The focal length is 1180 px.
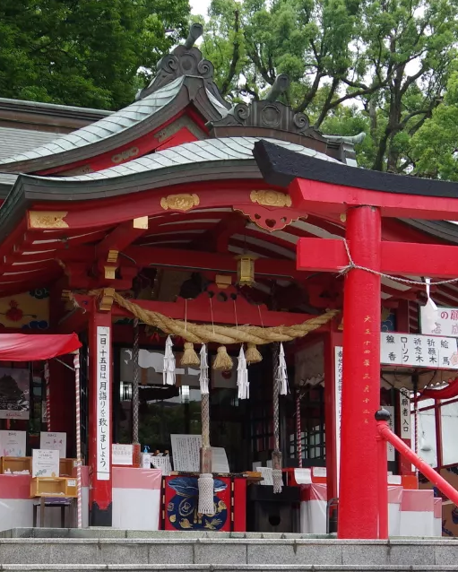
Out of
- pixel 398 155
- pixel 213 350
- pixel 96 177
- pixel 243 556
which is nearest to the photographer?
pixel 243 556

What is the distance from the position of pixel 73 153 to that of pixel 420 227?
163 inches

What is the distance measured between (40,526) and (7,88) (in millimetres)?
14856

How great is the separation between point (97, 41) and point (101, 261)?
1609 centimetres

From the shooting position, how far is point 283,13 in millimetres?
38429

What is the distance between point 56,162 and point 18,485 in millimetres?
3802

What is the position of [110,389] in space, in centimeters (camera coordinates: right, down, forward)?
(-127, 111, 1261)

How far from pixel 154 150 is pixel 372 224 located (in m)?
5.37

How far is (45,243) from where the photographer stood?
40.4 ft

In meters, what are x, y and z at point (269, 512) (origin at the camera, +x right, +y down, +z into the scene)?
(0.47, 2.66, 13.70)

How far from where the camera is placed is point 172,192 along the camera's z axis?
12.2 m

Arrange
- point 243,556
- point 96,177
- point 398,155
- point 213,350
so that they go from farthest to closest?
point 398,155 → point 213,350 → point 96,177 → point 243,556

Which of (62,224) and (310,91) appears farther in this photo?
(310,91)

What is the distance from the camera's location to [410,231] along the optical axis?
1323 centimetres

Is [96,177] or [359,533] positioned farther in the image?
[96,177]

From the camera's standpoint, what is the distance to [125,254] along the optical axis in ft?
42.4

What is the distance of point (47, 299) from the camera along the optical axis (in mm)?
14248

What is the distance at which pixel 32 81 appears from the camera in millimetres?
25824

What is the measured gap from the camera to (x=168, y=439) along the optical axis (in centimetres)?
1440

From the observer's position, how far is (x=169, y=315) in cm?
1292

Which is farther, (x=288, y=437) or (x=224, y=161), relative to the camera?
(x=288, y=437)

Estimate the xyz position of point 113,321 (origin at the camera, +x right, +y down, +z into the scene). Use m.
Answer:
(-1.28, 0.39, 13.06)

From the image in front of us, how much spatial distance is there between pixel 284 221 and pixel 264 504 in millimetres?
3469
